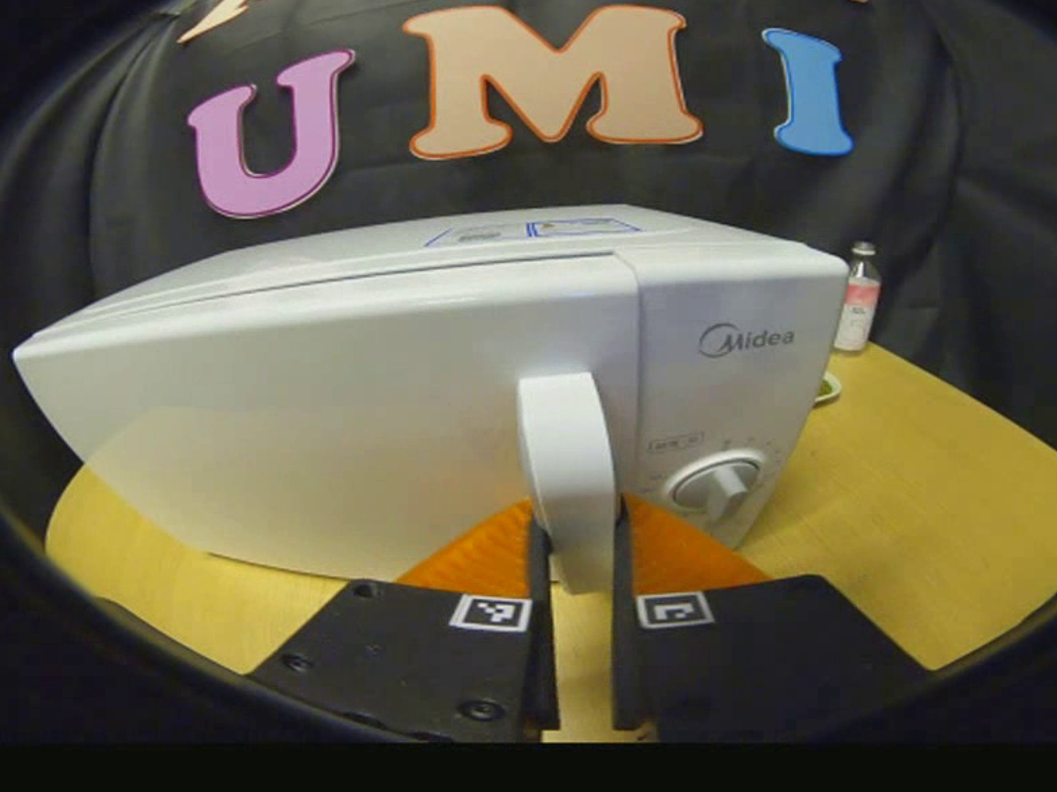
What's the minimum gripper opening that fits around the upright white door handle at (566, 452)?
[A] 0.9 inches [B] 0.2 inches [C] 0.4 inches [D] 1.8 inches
A
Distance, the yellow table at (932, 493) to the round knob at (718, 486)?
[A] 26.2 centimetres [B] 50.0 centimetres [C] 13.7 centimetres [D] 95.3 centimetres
A
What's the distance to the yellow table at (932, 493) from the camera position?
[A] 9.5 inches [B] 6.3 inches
A
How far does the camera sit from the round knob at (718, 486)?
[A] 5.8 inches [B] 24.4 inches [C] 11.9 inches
A
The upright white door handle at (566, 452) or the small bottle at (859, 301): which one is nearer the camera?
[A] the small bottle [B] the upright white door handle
B
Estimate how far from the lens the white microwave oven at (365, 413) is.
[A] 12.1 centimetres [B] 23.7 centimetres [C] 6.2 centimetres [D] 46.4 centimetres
A
